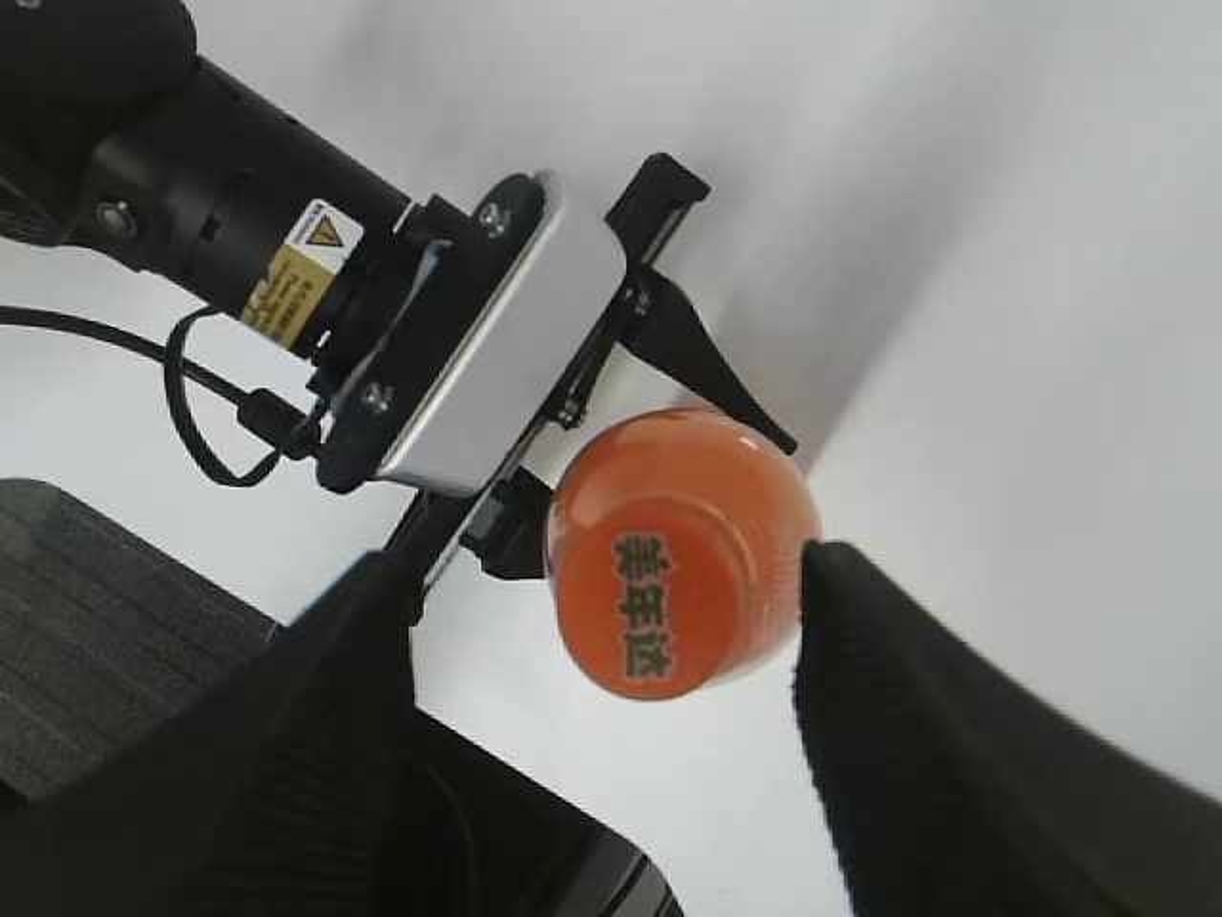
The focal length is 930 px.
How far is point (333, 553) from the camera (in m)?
0.408
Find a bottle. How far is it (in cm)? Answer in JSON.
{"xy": [680, 520], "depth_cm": 14.3}
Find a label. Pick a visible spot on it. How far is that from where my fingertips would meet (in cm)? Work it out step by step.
Where the fingertips would meet: at (606, 620), depth ≈ 12.1 cm
Label: at (325, 237), depth ≈ 24.0 cm
Forward = object depth - fingertip depth = 24.0 - 12.1 = 11.9 cm
Right of the fingertips ≈ -7.3 cm
Down from the fingertips ≈ -7.3 cm
Distance = sqrt(forward^2 + right^2 + down^2) = sqrt(11.9^2 + (-7.3)^2 + (-7.3)^2) = 15.8 cm
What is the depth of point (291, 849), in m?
0.079
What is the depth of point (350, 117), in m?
0.402
